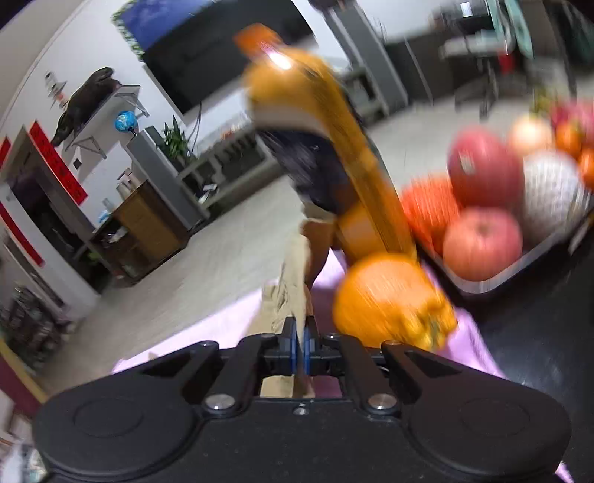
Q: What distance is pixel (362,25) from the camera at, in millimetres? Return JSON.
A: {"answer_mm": 1433}
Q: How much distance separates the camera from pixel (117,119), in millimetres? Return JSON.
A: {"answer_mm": 1624}
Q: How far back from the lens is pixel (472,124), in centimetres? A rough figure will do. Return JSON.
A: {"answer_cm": 122}
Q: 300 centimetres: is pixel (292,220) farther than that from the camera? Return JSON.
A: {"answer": false}
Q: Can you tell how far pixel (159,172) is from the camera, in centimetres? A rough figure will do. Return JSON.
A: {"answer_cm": 188}
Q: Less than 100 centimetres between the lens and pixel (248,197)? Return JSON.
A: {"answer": false}
